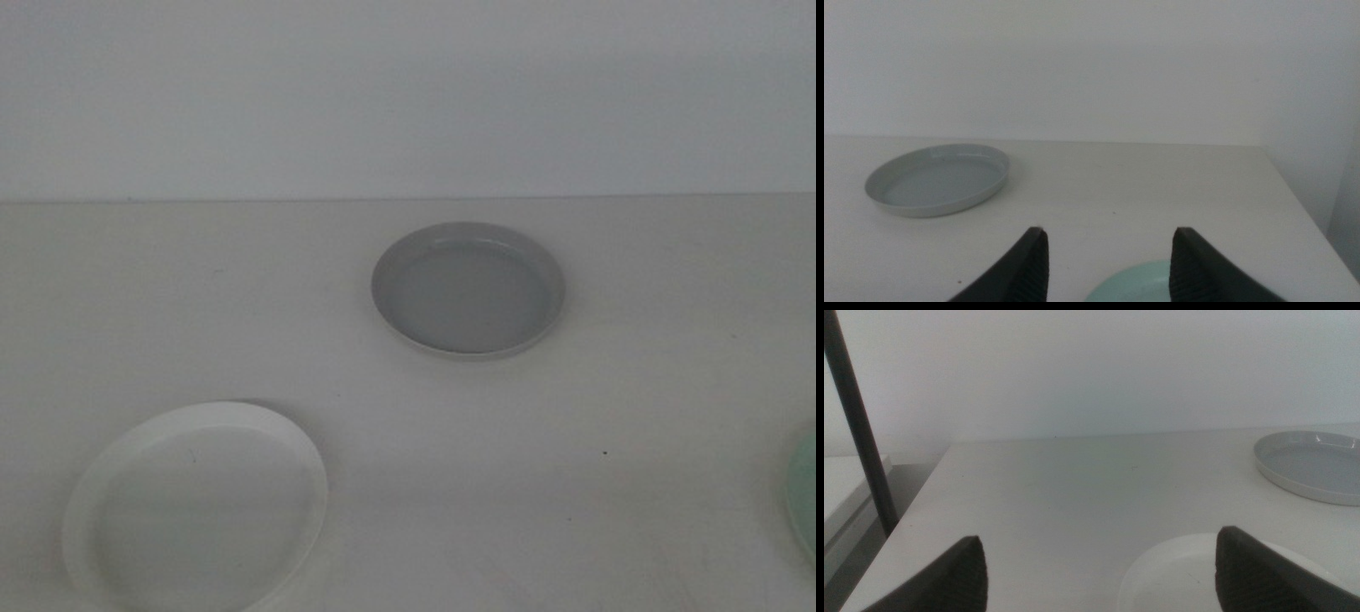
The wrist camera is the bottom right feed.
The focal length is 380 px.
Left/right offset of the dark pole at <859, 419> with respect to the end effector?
left by 24.1 centimeters
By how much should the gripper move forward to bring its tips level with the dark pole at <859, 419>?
28.1 centimeters
